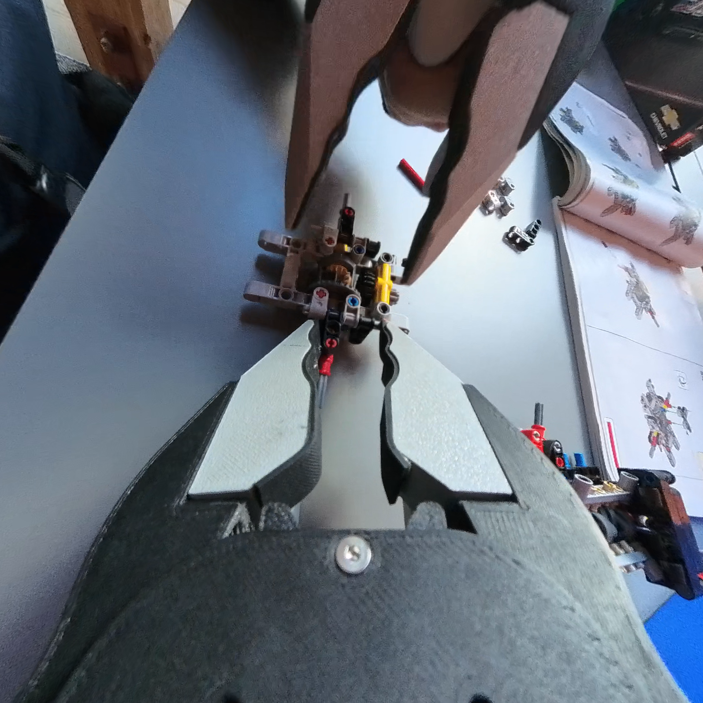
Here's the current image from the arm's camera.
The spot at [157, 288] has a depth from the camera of 14 centimetres.
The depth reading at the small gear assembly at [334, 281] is 14 centimetres.
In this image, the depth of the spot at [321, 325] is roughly 14 centimetres.
